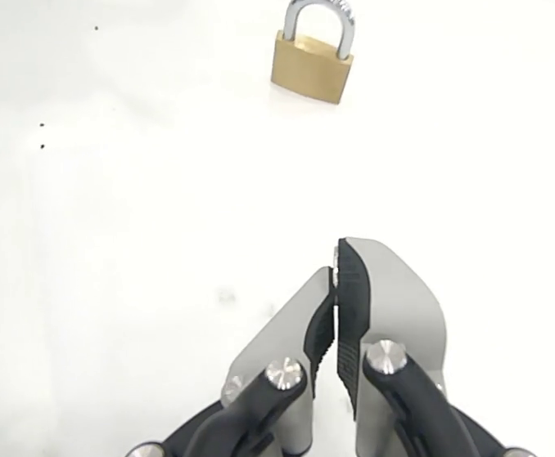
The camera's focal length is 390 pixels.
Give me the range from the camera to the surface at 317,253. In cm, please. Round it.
20 cm or so.
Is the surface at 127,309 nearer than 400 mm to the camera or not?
yes
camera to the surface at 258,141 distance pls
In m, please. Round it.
The surface at 258,141 sits about 0.23 m away.
